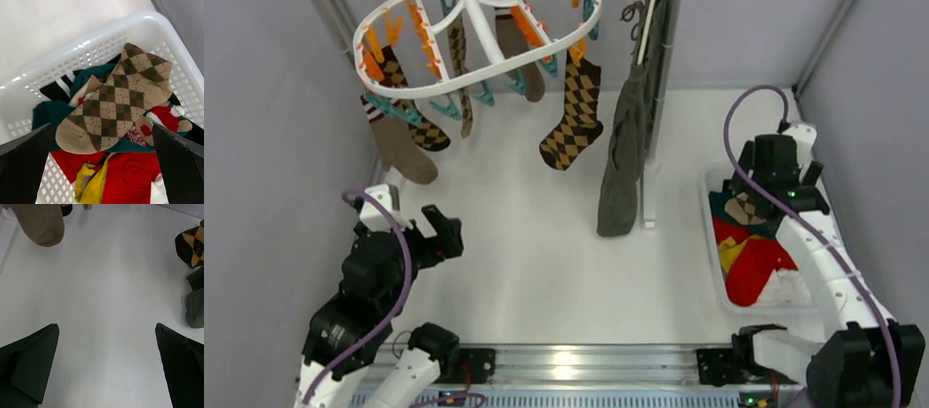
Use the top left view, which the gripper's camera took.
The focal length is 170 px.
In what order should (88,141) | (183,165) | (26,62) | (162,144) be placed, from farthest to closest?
1. (26,62)
2. (88,141)
3. (162,144)
4. (183,165)

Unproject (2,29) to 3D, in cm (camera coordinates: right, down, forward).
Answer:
(-18.8, -13.8, 31.7)

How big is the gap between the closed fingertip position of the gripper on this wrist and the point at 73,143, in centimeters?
10.3

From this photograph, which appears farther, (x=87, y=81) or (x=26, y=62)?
(x=26, y=62)

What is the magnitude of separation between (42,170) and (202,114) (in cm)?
23.3

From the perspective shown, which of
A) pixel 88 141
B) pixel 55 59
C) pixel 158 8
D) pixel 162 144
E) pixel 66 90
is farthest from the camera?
pixel 158 8

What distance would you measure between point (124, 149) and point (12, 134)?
15.1 centimetres

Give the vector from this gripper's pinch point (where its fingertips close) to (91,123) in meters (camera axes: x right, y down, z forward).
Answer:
(-0.015, 0.010, 0.092)

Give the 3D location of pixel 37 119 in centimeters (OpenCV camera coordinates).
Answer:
(-9.7, 2.6, 25.1)

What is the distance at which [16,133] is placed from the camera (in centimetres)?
21.5

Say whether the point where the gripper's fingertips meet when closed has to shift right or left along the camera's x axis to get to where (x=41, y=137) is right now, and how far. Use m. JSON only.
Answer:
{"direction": "left", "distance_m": 0.044}

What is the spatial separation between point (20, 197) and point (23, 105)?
0.171 meters

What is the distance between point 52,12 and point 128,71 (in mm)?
203

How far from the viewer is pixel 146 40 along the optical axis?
0.824 ft

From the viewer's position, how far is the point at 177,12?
1.174ft

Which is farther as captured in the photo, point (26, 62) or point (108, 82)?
point (26, 62)

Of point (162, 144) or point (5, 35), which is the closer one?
point (162, 144)

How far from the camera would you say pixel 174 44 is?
0.758 ft

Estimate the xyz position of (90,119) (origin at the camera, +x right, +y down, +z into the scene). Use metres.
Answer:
(-0.016, 0.026, 0.241)

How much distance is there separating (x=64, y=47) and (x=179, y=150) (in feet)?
0.571

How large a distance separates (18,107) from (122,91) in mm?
150

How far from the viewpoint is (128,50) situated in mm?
246

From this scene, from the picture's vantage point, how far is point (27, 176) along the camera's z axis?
10.0cm

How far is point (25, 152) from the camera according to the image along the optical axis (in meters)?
0.097

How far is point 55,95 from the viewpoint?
0.262 m

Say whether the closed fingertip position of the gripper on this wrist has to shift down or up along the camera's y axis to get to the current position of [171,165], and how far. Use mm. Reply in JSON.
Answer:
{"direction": "down", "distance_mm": 20}

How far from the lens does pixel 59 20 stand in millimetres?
326
